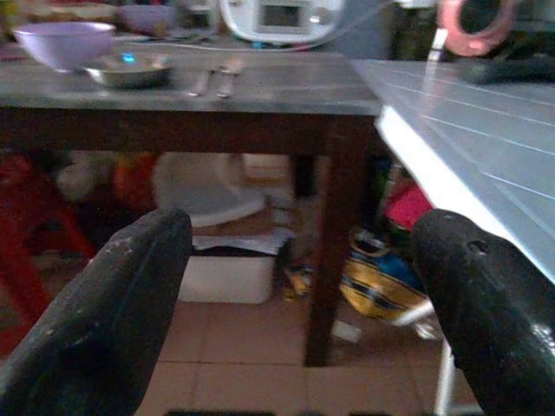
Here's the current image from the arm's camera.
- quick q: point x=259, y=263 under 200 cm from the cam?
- Yes.
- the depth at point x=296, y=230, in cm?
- Around 98.2 cm.
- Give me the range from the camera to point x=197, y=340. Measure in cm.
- Around 97.0 cm.
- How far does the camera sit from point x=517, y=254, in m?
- Around 0.071 m.
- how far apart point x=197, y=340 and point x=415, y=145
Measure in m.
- Around 0.818 m.
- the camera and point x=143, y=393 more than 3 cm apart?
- Yes.
